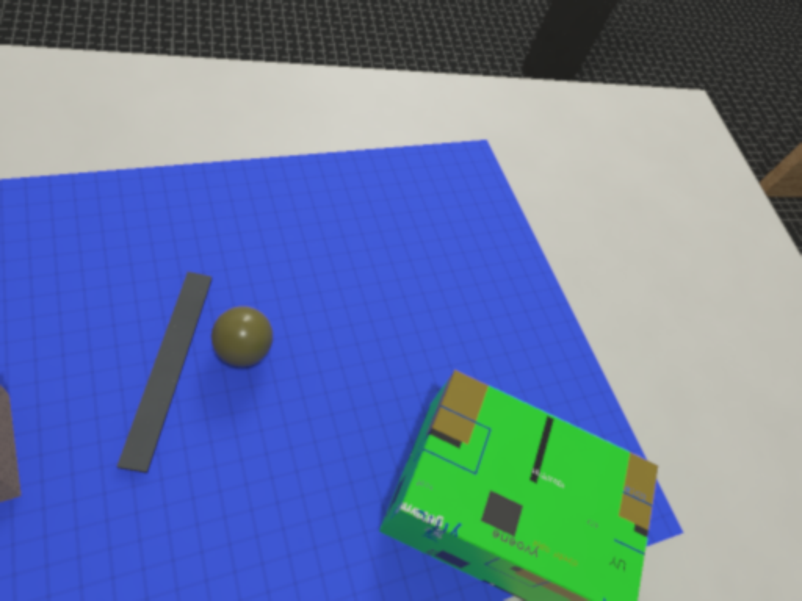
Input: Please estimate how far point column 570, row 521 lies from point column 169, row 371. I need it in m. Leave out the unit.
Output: 0.26
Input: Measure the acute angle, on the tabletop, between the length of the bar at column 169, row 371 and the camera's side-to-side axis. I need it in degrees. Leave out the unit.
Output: 84
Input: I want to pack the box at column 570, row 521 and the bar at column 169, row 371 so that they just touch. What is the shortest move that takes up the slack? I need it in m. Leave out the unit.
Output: 0.14
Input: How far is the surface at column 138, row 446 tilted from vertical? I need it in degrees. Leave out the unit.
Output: 90
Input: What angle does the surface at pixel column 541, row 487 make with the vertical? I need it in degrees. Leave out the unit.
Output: 90
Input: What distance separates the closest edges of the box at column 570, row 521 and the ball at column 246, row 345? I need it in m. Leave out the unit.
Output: 0.11
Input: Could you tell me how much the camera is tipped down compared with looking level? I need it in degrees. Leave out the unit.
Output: 56
